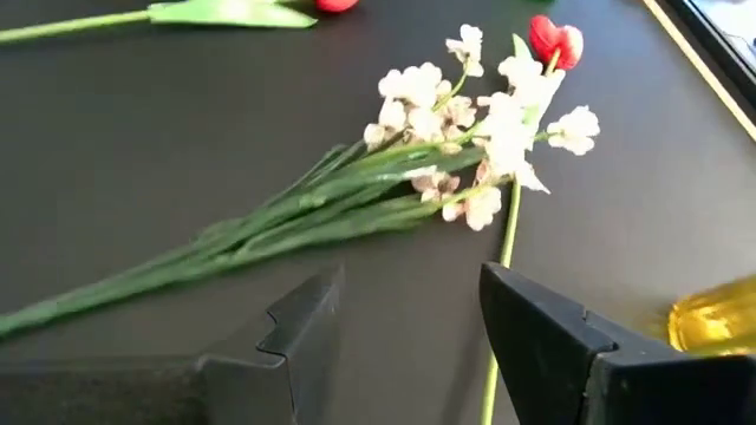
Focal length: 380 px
What distance is the yellow vase at pixel (712, 318) from the camera at in mm? A rough figure will do. Don't use digits. Answer: one hundred ninety-five millimetres
How much more must the gripper move forward for its fingers to be level with the stem at pixel (45, 30) in mm? A rough figure will do. Don't use digits. Answer: one hundred thirty-five millimetres
how far is the yellow vase at pixel (712, 318) off the gripper line vertically in the hand cam
Give it in mm. A rough figure will do. Don't use digits. Answer: sixty-four millimetres down
From what the wrist cam shows, up or down to be dead-on the stem at pixel (45, 30)? Answer: up
which way to nudge the arm for the stem at pixel (45, 30), left or right Answer: left
Where is the yellow vase at pixel (712, 318) left-right relative to the gripper fingers, and how far in mm? A rough figure will do. Don't use digits. Answer: one hundred fifty-seven millimetres to the right
